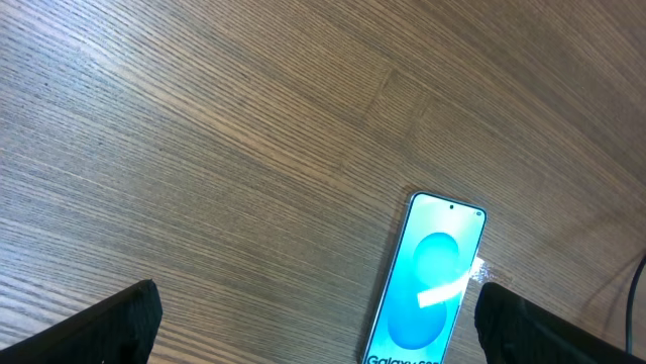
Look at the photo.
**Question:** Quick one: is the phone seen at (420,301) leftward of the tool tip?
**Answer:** No

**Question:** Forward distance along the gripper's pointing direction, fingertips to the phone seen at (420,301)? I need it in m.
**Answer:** 0.115 m

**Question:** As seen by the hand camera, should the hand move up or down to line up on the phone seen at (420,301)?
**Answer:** Down

